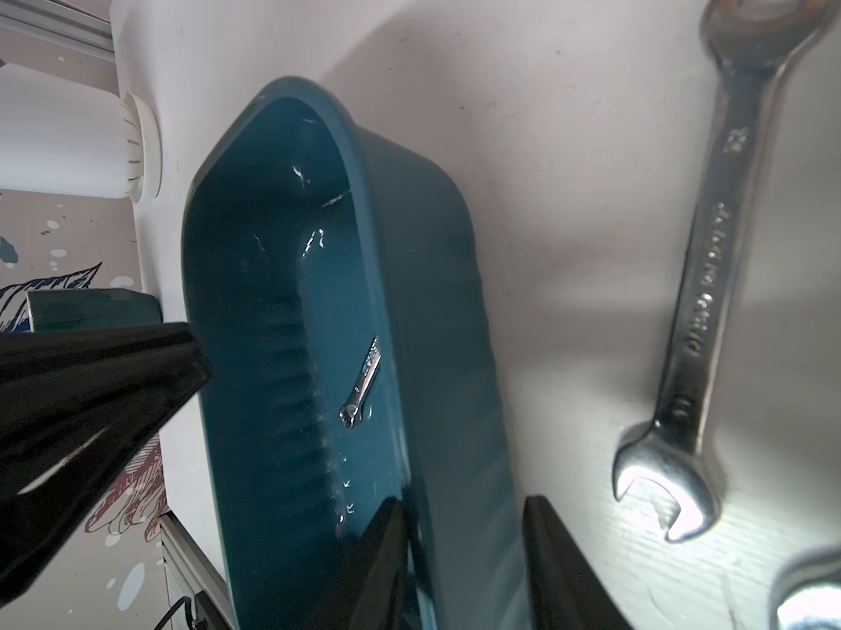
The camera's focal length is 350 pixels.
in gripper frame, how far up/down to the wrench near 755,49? Up: 10.4 centimeters.
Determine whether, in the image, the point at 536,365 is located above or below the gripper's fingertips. Above.
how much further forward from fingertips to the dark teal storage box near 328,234 13.0 centimeters.
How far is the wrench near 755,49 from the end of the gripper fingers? 13.5 centimeters.
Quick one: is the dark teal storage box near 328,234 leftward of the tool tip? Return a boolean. True
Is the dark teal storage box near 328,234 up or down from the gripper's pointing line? Up.
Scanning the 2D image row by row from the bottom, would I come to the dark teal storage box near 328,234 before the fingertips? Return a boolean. False.
